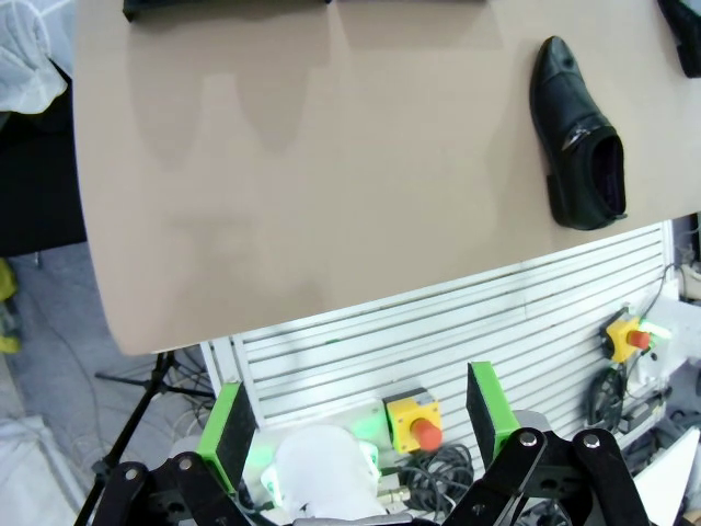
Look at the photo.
(1) does the surface at x=318, y=491 sit closer to the lens than the surface at x=184, y=365 does
Solution: Yes.
(2) What's the depth of the surface at x=283, y=138 in this frame?
Solution: Approximately 39.3 cm.
(3) The surface at x=548, y=98 is how far from the camera?
Solution: Approximately 44.0 cm.
(4) I want to know how far the surface at x=633, y=64 is from the surface at x=73, y=398.
Solution: Approximately 185.7 cm.
(5) Work out how far the surface at x=294, y=489 is from the surface at x=283, y=138.
Solution: Approximately 42.1 cm.
(6) How far from the camera would you say the surface at x=633, y=64 is?
Solution: Approximately 52.5 cm.
(7) I'm trying to tell which is farther from the camera, the surface at x=73, y=398 or the surface at x=294, y=489.
Solution: The surface at x=73, y=398.
(8) what's the real distance the surface at x=318, y=491 to the surface at x=184, y=365
Solution: Approximately 93.2 cm.
